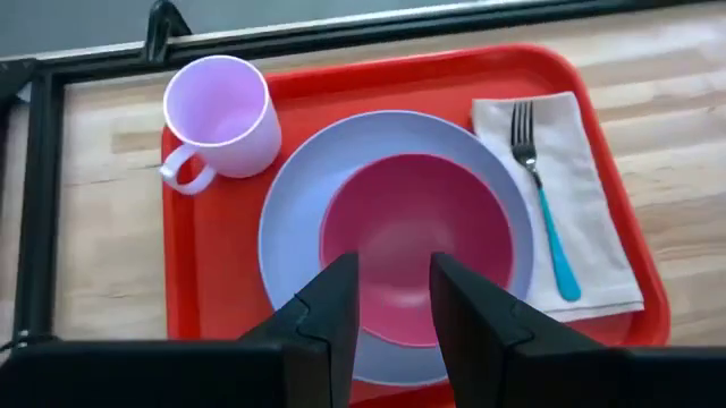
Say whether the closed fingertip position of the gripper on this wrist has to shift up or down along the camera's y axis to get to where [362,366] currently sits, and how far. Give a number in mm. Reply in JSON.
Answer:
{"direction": "down", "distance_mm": 120}

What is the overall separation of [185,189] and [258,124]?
10.3cm

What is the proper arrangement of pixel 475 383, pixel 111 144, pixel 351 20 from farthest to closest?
1. pixel 351 20
2. pixel 111 144
3. pixel 475 383

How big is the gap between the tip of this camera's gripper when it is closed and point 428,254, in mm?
247

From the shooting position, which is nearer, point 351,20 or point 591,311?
point 591,311

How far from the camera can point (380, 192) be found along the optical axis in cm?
33.0

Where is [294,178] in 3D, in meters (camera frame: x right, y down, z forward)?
(-0.070, -0.028, 0.364)

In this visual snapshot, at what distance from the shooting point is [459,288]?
80 millimetres

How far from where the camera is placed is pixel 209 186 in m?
0.39

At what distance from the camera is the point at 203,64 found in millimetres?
322

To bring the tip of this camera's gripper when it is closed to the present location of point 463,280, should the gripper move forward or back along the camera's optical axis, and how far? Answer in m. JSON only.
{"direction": "back", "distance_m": 0.025}

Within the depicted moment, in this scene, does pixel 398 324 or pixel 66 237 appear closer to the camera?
pixel 398 324

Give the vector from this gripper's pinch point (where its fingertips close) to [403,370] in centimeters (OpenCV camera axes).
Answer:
(2.3, 12.3, 21.0)

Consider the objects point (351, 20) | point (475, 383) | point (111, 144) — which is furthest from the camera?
point (351, 20)

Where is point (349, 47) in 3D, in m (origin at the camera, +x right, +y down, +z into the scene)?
(-0.019, -0.196, 0.448)

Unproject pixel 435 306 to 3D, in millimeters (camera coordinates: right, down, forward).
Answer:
(19, 27, 98)

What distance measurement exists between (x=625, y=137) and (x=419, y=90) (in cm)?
24.7

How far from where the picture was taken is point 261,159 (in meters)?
0.36

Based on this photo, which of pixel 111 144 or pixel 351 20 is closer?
pixel 111 144

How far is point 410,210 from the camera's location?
0.35m

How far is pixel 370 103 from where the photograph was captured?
16.73 inches

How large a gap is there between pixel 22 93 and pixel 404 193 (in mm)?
427

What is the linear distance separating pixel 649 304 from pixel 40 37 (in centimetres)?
71.5

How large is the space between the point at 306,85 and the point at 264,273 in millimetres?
217

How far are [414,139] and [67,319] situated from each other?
387mm

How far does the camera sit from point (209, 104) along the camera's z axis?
0.36 m

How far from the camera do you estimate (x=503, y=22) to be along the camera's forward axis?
45.3 cm
